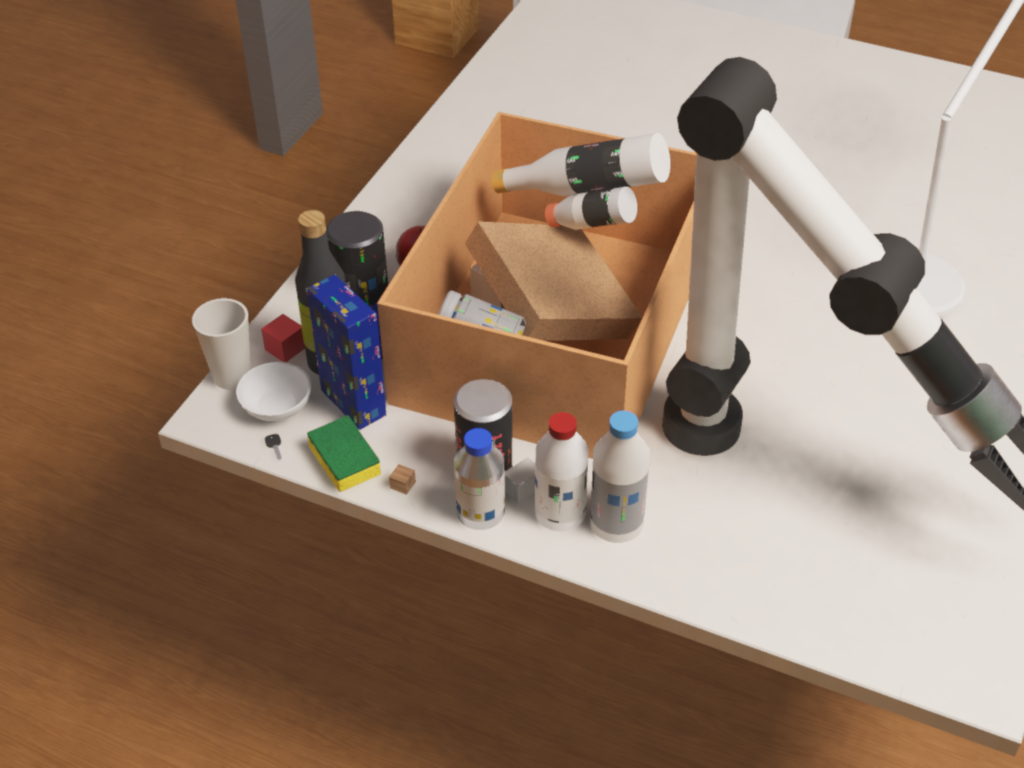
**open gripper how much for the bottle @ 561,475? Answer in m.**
0.06 metres

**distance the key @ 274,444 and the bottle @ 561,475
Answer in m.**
0.38 metres

